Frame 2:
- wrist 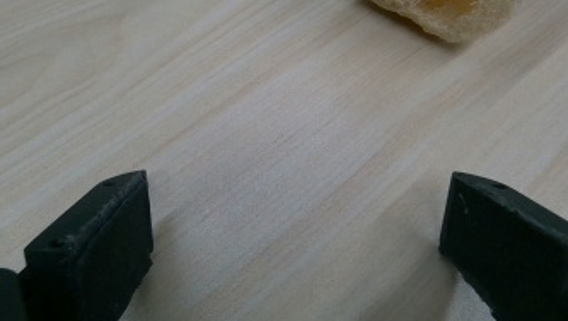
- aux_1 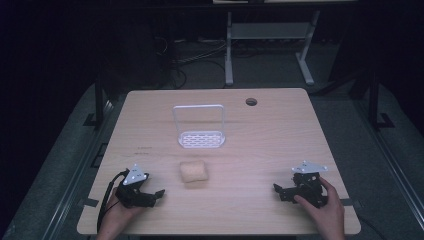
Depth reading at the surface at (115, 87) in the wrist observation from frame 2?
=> Roughly 12.7 cm from the viewpoint.
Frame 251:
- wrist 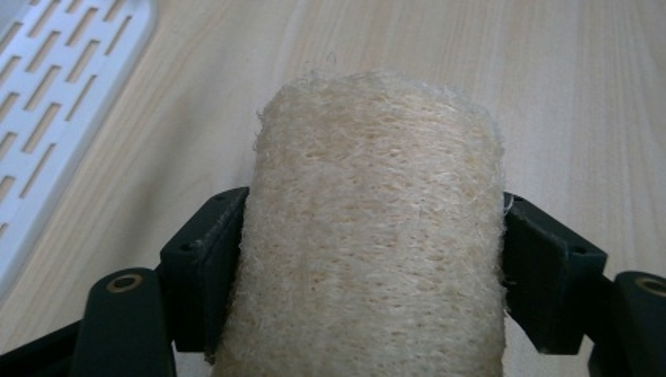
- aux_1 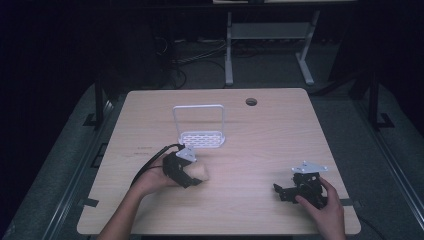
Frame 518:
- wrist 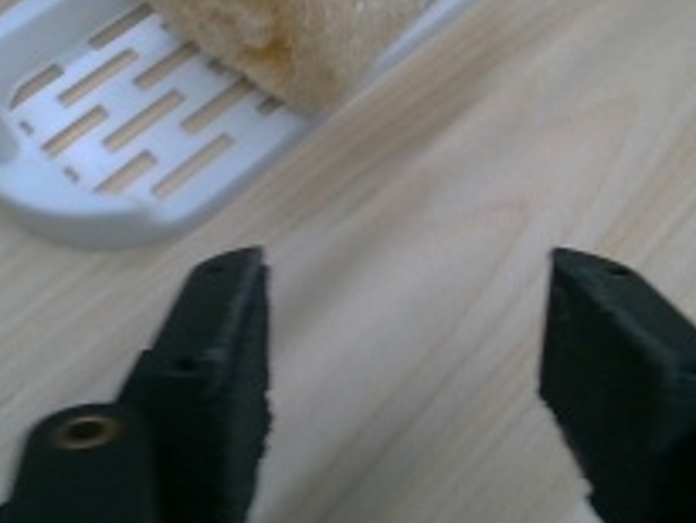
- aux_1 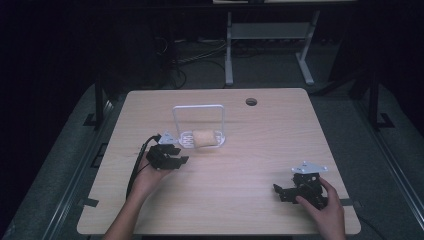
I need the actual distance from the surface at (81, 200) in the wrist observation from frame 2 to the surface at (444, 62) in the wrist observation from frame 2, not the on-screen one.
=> roughly 12.8 cm
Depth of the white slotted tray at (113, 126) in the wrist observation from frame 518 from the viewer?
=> Estimated at 17.2 cm.
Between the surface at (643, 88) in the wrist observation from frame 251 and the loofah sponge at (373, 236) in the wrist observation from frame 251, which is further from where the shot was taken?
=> Looks like the surface at (643, 88) in the wrist observation from frame 251.
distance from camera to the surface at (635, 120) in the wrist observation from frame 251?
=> Roughly 13.6 cm from the viewpoint.
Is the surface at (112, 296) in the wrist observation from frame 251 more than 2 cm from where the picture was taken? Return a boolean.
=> true
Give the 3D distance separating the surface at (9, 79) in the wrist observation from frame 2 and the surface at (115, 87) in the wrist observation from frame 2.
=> It comes to 3.9 cm.
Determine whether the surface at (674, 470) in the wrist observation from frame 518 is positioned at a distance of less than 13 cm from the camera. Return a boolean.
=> true
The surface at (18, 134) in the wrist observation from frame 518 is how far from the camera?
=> That's 15.3 cm.
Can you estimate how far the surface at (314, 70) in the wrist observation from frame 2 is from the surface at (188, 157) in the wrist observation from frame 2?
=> approx 5.5 cm
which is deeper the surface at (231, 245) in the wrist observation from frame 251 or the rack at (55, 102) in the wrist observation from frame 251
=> The rack at (55, 102) in the wrist observation from frame 251 is farther.
